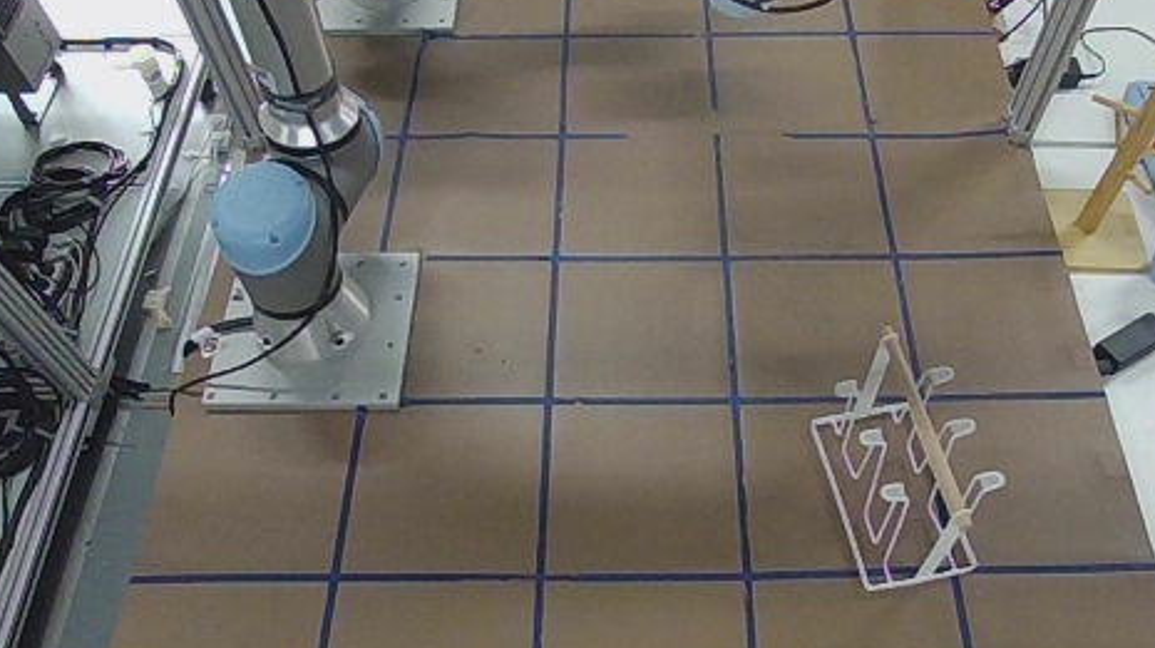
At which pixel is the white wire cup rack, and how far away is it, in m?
(887, 455), 1.140 m
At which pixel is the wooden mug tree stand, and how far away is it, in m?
(1099, 224), 1.391 m
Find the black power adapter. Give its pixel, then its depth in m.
(1111, 351), 1.277 m
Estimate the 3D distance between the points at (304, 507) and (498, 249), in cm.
45.4
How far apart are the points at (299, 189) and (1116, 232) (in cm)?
117.3
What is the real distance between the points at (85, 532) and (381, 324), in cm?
118.6
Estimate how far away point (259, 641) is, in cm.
102.8
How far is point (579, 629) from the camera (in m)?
1.034
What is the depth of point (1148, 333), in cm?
130.0
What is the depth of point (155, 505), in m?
1.116
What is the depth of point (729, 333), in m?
1.232
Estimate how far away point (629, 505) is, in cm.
111.1
